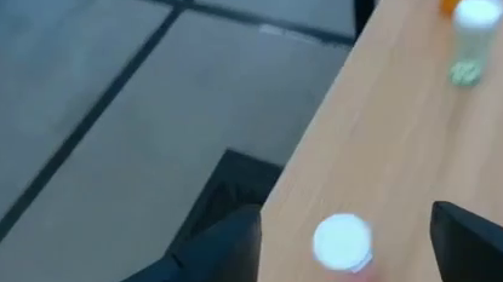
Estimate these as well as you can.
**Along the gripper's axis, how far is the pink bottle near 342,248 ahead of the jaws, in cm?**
5.7

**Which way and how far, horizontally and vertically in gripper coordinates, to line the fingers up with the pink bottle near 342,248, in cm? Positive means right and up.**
0.5, -4.7

